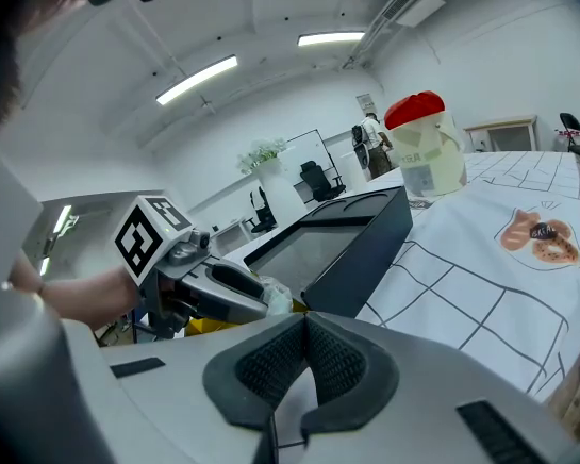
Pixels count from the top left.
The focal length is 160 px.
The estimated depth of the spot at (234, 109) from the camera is 2.94 m.
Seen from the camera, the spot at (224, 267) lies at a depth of 0.21 m.
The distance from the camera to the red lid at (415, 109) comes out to 0.23 m.
